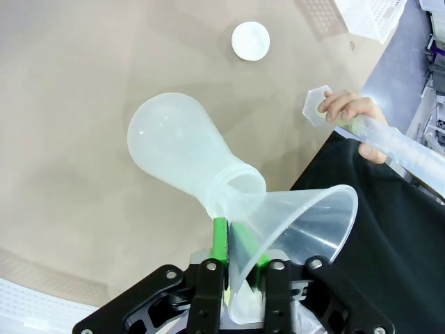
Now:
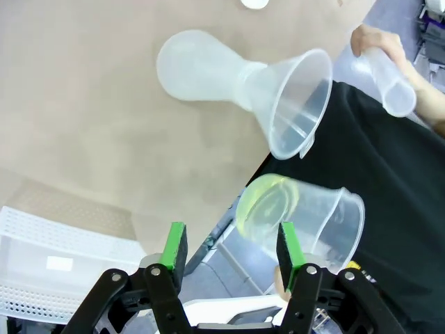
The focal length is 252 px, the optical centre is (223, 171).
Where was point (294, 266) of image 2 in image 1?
on the gripper
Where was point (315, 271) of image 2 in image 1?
on the gripper
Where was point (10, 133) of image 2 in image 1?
out of view
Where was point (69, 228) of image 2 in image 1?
[43, 295]
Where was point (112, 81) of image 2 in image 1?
[77, 153]
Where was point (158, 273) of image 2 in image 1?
on the gripper
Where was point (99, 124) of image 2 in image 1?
[65, 199]
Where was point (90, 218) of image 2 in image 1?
[64, 287]
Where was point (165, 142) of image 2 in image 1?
[142, 219]
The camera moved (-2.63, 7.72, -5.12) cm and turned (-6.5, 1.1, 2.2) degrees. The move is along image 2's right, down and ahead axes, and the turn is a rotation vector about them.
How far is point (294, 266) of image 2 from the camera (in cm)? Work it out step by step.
In image 1: it moves with the camera, so can't triangulate
Estimated depth ≈ 10.4 cm
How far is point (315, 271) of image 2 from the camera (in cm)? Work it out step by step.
In image 1: it moves with the camera, so can't triangulate
Estimated depth ≈ 9.7 cm
